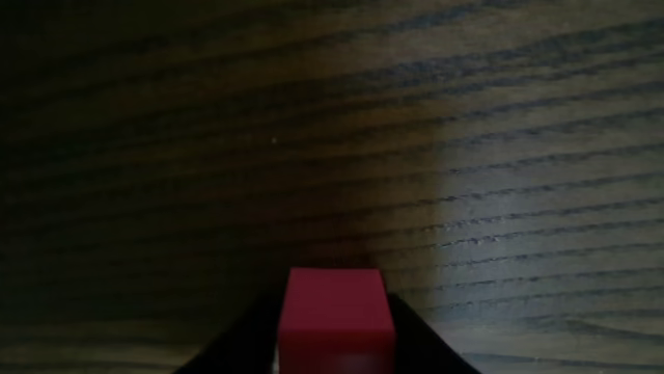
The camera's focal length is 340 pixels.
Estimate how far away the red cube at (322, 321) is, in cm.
7.7
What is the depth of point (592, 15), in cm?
8.3
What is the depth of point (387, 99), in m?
0.087
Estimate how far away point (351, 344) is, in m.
0.071
